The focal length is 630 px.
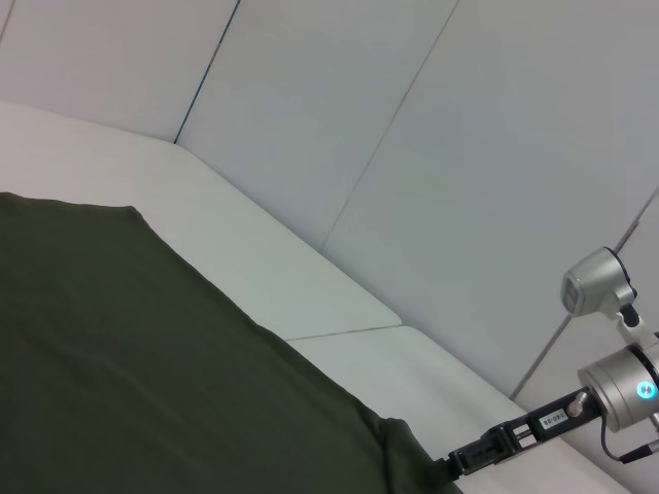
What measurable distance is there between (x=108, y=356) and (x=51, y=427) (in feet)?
0.33

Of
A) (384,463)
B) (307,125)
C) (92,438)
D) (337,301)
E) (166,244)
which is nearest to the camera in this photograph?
(92,438)

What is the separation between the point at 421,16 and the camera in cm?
95.8

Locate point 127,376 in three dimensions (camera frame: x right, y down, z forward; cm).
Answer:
(-14.8, 9.5, 47.9)

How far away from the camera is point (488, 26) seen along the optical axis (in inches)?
35.68

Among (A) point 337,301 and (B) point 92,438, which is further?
(A) point 337,301

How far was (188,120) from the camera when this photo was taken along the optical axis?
1182 mm

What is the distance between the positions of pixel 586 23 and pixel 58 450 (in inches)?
31.58

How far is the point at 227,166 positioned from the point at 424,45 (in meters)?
0.41

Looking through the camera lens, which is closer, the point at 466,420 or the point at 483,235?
the point at 466,420

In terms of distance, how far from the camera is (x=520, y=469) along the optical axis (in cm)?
69.1

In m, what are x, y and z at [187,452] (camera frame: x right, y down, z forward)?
(-0.093, 0.139, 0.436)

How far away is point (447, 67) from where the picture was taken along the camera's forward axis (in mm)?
937

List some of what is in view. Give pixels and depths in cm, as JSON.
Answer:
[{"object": "shirt", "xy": [135, 360], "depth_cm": 50.2}]

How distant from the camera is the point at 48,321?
19.32 inches

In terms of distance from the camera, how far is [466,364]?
2.989 ft

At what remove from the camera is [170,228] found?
0.80 m

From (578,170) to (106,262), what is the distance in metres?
0.60
